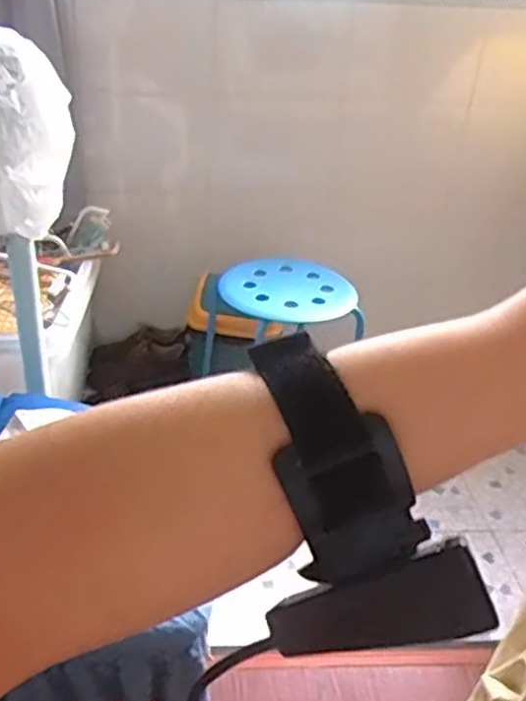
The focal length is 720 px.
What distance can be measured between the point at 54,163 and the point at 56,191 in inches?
1.76

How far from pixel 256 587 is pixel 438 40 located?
169.5 centimetres

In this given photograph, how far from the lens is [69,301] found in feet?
5.08

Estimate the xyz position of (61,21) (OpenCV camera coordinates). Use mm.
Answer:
(-464, -753, 1647)

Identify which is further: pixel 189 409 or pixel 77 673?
pixel 77 673

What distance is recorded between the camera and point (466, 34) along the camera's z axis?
7.318ft

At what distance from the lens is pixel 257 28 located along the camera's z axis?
6.715ft

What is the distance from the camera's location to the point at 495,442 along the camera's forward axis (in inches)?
8.80

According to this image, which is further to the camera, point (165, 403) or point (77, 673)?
point (77, 673)

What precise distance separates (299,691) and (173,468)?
1.25m

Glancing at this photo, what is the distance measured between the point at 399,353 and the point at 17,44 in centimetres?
82.4

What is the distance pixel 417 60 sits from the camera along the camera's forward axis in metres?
2.31

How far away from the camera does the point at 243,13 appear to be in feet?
6.46

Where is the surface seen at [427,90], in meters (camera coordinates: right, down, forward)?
(0.524, -0.838, 2.424)

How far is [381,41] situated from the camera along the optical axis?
7.273 feet

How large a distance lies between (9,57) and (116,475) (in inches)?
31.50

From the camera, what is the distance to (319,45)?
7.184ft

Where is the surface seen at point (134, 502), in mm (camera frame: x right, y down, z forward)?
(-38, 45, 208)

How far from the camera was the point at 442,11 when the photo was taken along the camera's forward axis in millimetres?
2149

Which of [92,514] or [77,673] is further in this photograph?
[77,673]

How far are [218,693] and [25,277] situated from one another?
31.59 inches
